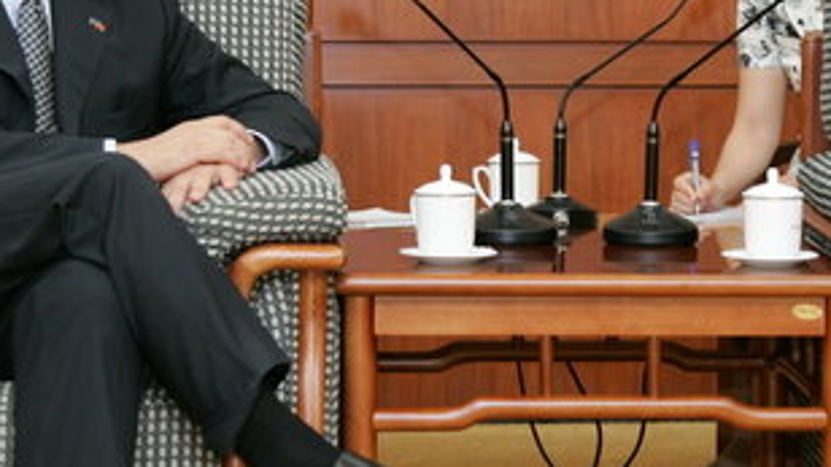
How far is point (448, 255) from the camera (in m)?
2.578
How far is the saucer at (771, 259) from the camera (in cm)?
259.2
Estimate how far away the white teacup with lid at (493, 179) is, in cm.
288.5
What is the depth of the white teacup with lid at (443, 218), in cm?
258.0
